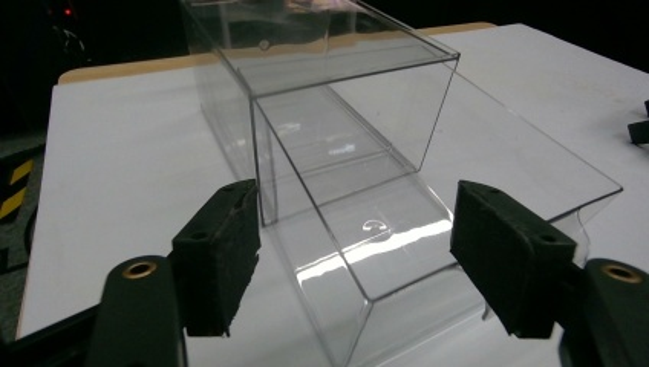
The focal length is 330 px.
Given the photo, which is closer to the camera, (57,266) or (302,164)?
(57,266)

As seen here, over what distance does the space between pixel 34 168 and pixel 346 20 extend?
115.8cm

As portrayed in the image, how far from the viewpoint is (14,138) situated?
1.188 m

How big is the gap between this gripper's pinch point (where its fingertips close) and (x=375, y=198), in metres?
0.174

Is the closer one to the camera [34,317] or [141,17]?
[34,317]

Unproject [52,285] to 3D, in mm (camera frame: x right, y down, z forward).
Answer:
(-173, 65, 210)

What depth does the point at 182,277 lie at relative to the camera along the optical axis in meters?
0.070

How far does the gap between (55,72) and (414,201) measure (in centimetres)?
168.2

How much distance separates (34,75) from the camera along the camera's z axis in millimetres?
1276

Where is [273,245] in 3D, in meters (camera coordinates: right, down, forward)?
(-0.038, 0.045, 0.243)

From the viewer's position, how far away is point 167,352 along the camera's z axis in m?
0.047

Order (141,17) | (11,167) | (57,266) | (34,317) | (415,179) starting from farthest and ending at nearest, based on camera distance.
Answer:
(141,17) → (11,167) → (415,179) → (57,266) → (34,317)

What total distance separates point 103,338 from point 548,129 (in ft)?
1.492

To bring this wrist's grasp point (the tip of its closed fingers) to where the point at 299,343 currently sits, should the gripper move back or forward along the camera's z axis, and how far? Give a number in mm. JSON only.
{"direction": "forward", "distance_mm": 81}

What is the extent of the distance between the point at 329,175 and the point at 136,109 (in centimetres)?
22.7

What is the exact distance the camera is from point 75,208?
255 millimetres

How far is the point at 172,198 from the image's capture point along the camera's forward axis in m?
0.269

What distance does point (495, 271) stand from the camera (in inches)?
3.11

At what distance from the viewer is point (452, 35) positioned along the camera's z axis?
596 millimetres

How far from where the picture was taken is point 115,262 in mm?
224

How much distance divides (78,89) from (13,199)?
32.05 inches

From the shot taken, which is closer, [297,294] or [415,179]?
[297,294]

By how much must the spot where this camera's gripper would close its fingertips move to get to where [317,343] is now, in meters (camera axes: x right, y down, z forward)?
(-0.014, 0.087, 0.082)

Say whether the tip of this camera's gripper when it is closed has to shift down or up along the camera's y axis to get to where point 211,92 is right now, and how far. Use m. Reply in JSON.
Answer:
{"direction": "up", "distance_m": 0.085}

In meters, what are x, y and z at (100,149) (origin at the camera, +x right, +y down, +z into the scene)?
(-0.209, -0.032, 0.307)

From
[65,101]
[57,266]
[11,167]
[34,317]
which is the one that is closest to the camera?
[34,317]

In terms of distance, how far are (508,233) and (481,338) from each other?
16.1cm
